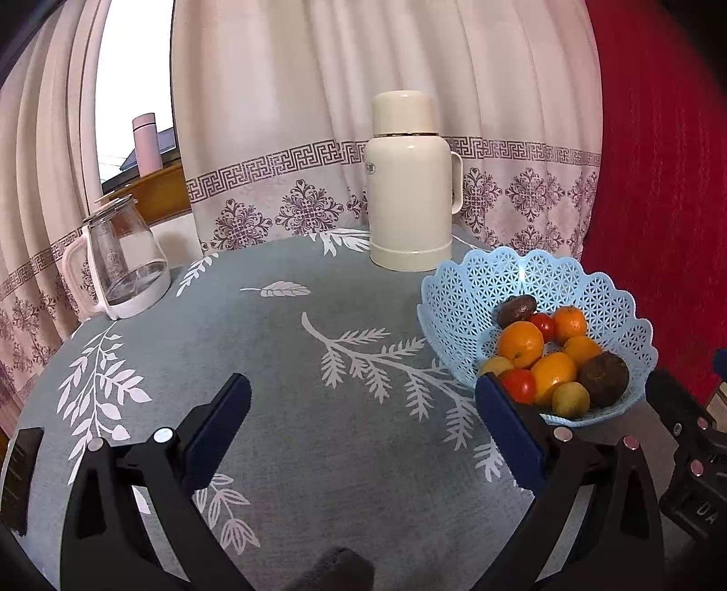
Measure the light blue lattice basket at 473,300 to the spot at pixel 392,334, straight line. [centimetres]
About 8.8 cm, straight-line.
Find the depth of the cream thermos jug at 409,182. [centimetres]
I'd estimate 32.7 cm.
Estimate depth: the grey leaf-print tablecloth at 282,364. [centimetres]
24.2 cm.
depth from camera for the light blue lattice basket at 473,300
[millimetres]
266 mm, roughly.
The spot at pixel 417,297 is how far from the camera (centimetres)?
31.6 cm from the camera.
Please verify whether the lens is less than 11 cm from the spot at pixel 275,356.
No
